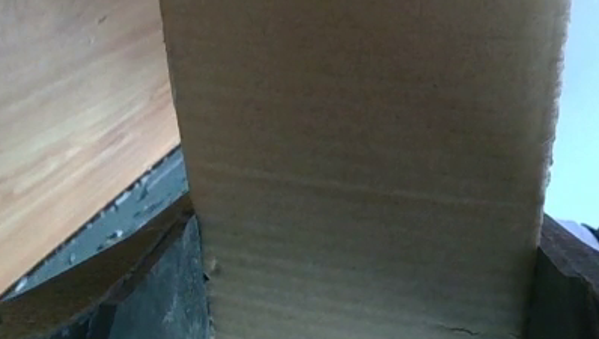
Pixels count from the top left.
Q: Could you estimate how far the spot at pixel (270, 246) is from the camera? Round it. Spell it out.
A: eleven centimetres
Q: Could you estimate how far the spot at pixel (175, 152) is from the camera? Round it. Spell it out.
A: forty-two centimetres
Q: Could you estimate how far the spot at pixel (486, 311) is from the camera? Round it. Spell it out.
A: eleven centimetres
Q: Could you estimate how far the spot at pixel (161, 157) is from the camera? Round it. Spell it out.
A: forty-one centimetres
